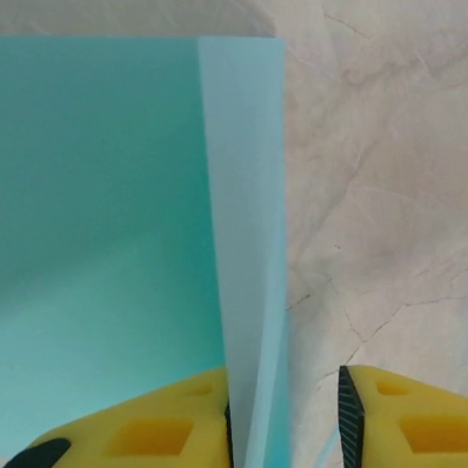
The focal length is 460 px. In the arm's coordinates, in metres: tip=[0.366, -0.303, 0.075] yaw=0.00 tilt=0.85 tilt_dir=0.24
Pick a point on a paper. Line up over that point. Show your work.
Paper: at (68, 175)
Spot straight below the gripper: (148, 306)
Error right in the picture ≈ -0.017 m
Error up in the picture ≈ 0.039 m
Picture right, in the arm's axes = (cos(yaw), sin(yaw)) = (cos(0.00), sin(0.00)) = (1.000, 0.000)
Picture up, in the arm's axes = (-sin(yaw), cos(yaw)) = (0.000, 1.000)
Move = error right * picture right + error up * picture up = -0.017 * (1.000, 0.000) + 0.039 * (0.000, 1.000) = (-0.017, 0.039) m
New position = tip + move = (0.366, -0.303) + (-0.017, 0.039) = (0.349, -0.264) m
Distance to move = sqrt((-0.017)^2 + 0.039^2) = 0.043 m
Lined up already (within 0.02 m)? 0.043 >= 0.02, so no
